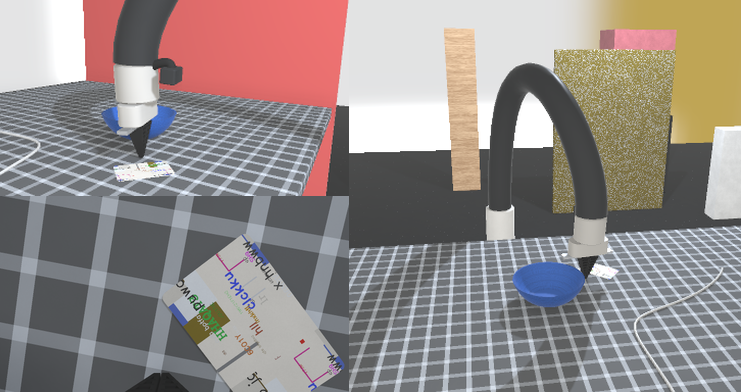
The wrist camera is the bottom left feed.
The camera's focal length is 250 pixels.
| point (20, 297) observed depth | 0.135 m |
| Euclidean distance the card near (252, 324) to point (20, 264) | 0.125 m |
| Distance (point (20, 297), point (224, 237)) | 0.112 m |
| depth reading for point (224, 237) | 0.127 m |
| the card near (252, 324) camera depth | 0.129 m |
| point (223, 308) depth (from camera) | 0.129 m |
